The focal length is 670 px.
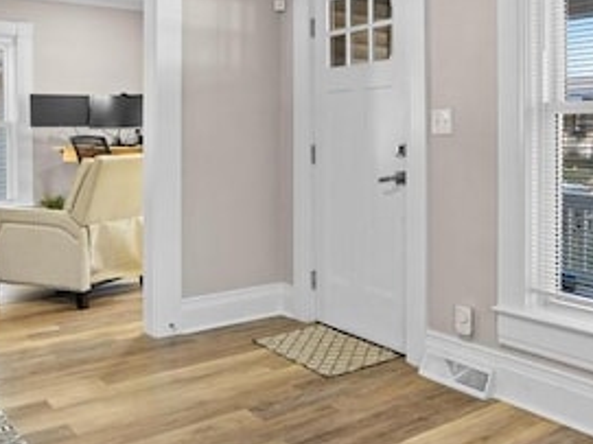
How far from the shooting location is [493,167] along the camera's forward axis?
273 cm

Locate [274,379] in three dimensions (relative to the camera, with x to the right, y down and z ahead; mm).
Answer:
(-83, 684, 3094)

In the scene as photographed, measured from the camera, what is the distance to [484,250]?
282 cm

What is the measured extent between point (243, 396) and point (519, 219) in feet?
4.44

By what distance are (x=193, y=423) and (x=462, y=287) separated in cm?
124

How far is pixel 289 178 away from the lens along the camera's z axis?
4.02m

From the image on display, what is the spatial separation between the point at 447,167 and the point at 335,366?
1.07 m

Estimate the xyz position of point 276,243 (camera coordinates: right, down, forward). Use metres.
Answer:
(-0.11, 0.12, 4.17)

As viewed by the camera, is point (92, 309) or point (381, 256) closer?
point (381, 256)

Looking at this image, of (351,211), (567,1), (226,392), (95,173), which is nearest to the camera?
(567,1)

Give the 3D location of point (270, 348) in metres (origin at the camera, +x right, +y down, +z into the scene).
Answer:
(-0.12, 0.63, 3.52)

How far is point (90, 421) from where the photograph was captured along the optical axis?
274cm

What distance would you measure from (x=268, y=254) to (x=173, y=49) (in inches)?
53.0

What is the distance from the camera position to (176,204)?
3.76 m

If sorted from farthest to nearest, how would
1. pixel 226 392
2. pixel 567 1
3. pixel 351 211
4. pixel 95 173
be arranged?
pixel 95 173, pixel 351 211, pixel 226 392, pixel 567 1

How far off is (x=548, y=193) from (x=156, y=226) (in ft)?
6.88

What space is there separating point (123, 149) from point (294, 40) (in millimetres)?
3484

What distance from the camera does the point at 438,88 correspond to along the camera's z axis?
116 inches

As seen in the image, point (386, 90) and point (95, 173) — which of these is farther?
point (95, 173)

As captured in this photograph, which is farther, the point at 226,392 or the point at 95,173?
the point at 95,173

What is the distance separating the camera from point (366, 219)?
140 inches

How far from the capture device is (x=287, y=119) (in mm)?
4009

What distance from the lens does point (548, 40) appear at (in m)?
2.51
